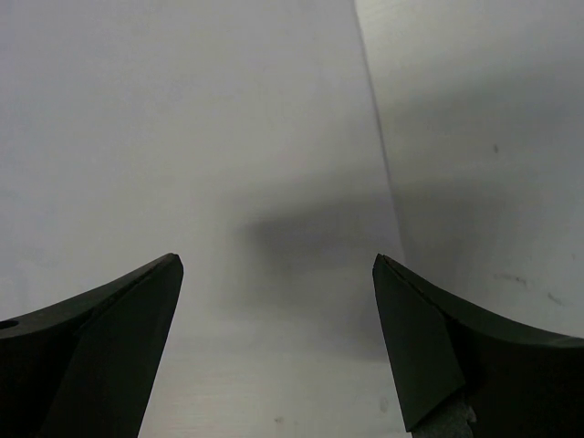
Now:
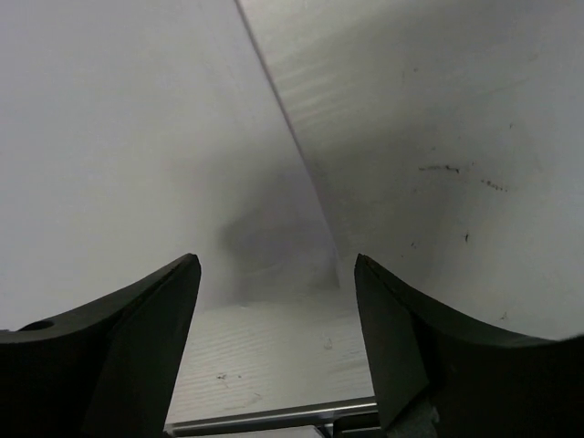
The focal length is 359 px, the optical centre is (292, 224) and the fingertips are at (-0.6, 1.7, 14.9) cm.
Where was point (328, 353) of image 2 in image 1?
[382, 416]
